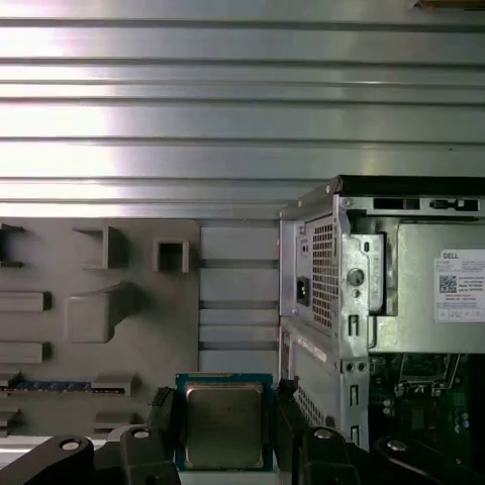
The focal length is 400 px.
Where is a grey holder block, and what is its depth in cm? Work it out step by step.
Pixel: (94, 313)
Edges: (101, 290), (101, 343)
Span in pixels = 343 - 290 = 53 px
Actual span ~ 3.2 cm
Distance = focal length * actual span / span in pixels = 400 * 3.2 / 53 = 24.2 cm
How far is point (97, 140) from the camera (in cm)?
39.5
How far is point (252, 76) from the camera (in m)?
0.40
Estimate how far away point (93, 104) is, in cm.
39.5
